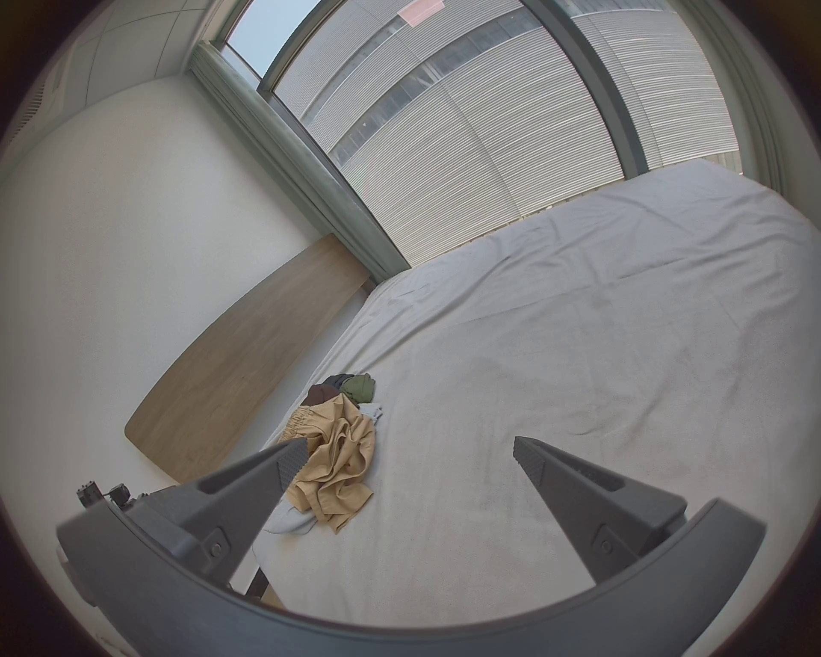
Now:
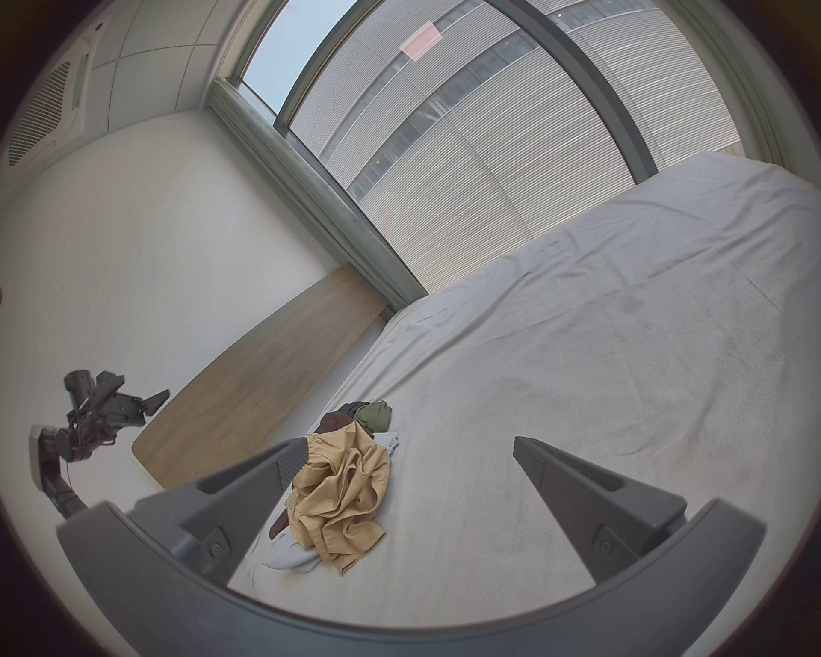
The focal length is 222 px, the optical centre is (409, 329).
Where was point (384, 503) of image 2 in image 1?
[371, 467]
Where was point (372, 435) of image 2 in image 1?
[358, 406]
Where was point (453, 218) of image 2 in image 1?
[439, 193]
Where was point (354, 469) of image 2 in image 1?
[344, 437]
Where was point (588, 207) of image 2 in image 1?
[575, 194]
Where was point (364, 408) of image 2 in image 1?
[349, 380]
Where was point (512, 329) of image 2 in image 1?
[488, 312]
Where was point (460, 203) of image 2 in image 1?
[447, 179]
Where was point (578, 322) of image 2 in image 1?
[549, 312]
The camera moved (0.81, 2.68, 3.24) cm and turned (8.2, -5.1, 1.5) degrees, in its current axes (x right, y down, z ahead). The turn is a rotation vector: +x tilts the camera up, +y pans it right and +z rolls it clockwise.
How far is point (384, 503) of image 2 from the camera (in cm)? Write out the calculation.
Same point in image 1: (371, 467)
Lens distortion: too large to triangulate
Depth ≈ 33.0 cm
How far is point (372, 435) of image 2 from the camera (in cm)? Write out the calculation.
Same point in image 1: (358, 406)
Lens distortion: small
Without the rotation = (358, 406) rotated by (-8.2, 5.1, -1.5) degrees = (378, 443)
Parallax in y = 443 - 435 = 8 px, too small to triangulate
Depth ≈ 47.3 cm
